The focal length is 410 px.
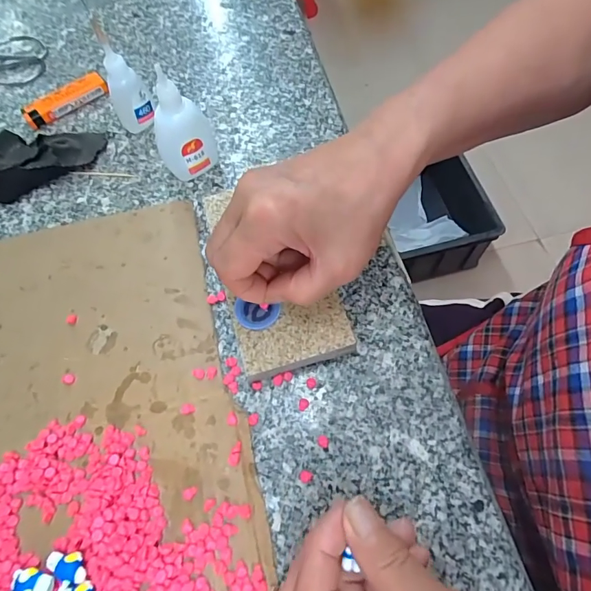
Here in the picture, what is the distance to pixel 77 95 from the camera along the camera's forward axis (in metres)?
0.391

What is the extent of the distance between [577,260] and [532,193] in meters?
1.056

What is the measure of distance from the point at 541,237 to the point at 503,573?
116.4 centimetres

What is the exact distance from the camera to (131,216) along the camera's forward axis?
1.083 feet

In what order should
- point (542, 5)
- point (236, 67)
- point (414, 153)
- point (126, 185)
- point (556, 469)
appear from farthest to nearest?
1. point (236, 67)
2. point (126, 185)
3. point (542, 5)
4. point (414, 153)
5. point (556, 469)

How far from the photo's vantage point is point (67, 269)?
0.313 metres

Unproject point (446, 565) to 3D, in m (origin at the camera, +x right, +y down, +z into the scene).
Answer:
(0.082, 0.146, 0.222)

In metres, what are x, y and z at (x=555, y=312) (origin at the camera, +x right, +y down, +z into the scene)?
(0.130, 0.008, 0.206)

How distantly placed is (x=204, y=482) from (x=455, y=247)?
87.8cm

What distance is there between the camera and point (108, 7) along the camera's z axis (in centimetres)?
46.5

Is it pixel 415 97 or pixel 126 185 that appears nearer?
pixel 415 97

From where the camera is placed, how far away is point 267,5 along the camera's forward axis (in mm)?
453

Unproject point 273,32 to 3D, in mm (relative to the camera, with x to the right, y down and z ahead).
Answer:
(-23, -277, 433)

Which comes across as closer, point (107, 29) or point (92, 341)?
point (92, 341)

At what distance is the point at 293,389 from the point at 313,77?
0.304 metres

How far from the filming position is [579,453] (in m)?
0.179

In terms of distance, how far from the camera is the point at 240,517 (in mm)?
233

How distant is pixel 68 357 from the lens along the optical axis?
0.281m

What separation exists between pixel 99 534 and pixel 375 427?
16.8cm

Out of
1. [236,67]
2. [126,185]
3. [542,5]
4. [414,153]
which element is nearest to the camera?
[414,153]

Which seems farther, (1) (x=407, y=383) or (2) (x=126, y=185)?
(2) (x=126, y=185)

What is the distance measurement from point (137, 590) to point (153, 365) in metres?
0.125

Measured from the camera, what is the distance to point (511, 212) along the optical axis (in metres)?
1.144
